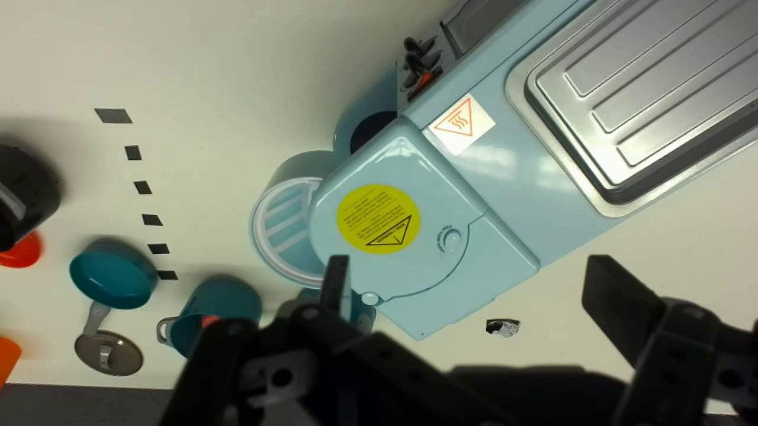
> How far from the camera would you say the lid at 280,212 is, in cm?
It's 38.2 centimetres away.
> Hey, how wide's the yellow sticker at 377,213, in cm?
Around 6.5 centimetres across.
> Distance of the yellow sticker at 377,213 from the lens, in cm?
33.5 centimetres or so.
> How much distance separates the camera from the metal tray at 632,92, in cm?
It's roughly 28.9 centimetres from the lens.
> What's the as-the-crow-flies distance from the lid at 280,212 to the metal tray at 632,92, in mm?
Somewhere around 284 millimetres.
